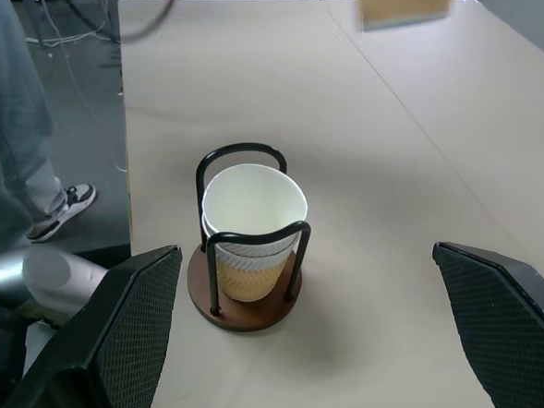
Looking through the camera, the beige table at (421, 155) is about 48.6 centimeters away.
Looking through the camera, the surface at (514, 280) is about 7.3 centimeters away.
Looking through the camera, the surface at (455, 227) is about 41.3 centimeters away.
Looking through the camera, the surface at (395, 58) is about 64.5 centimeters away.
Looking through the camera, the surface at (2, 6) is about 64.0 centimeters away.
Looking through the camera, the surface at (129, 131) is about 45.0 centimeters away.
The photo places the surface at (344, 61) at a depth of 61.7 centimeters.
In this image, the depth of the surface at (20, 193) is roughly 88.0 centimeters.
